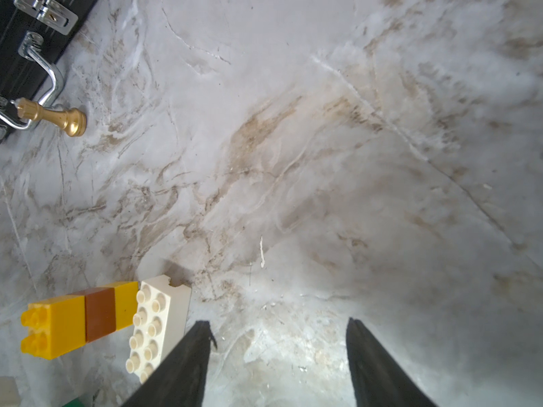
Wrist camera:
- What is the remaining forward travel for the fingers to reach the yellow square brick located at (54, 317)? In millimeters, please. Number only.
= 38
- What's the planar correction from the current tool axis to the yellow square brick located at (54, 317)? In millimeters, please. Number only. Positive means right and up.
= (-148, -42)
